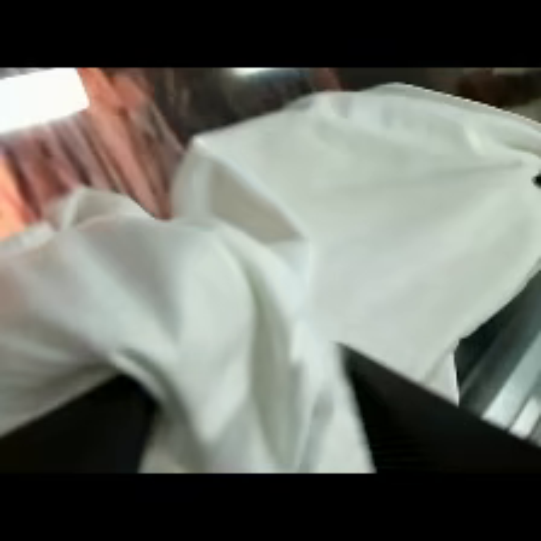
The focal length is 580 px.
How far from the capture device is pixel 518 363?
604 millimetres

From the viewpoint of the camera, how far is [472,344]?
566 mm

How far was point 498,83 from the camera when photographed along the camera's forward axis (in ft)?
1.948

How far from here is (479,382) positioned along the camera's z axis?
1.850ft

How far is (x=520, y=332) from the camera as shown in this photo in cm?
62.9

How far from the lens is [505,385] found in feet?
1.902

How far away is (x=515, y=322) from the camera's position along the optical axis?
625 mm

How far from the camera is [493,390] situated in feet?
1.865
